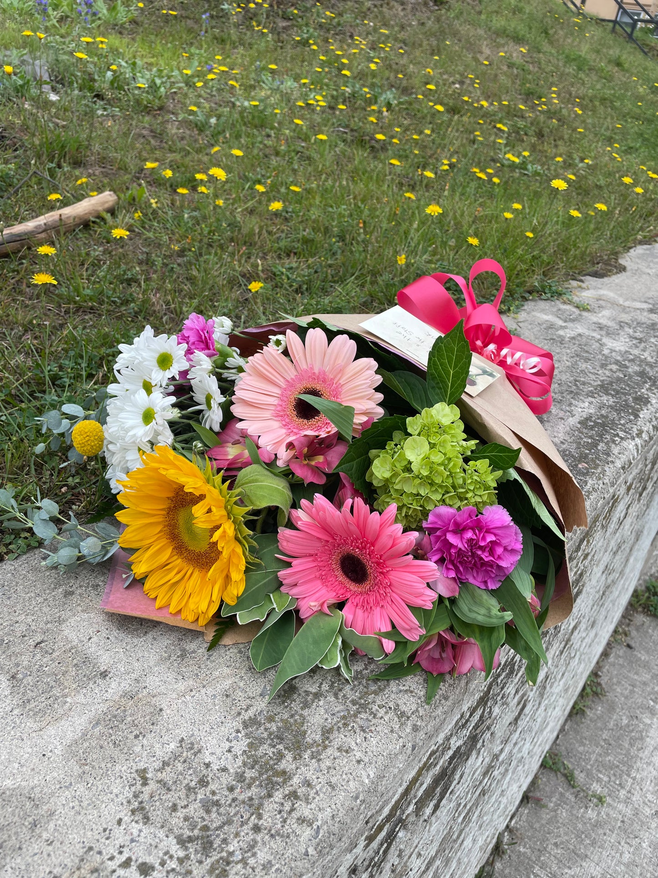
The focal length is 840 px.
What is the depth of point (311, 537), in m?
0.505
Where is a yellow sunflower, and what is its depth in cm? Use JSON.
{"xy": [185, 535], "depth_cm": 51.4}
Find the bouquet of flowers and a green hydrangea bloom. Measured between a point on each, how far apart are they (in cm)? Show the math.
Bouquet of flowers: pixel (316, 502), depth ≈ 49.5 cm
Green hydrangea bloom: pixel (431, 469), depth ≈ 50.2 cm
Offset in the image plane ≈ 7.1 cm
Depth offset = 50.2 - 49.5 = 0.7 cm
Total distance = sqrt(offset in the image plane^2 + depth offset^2) = sqrt(7.1^2 + 0.7^2) = 7.1 cm
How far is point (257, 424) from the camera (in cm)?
52.3
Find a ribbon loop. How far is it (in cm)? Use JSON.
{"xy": [483, 331], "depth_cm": 73.0}
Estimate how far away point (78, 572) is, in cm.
59.4
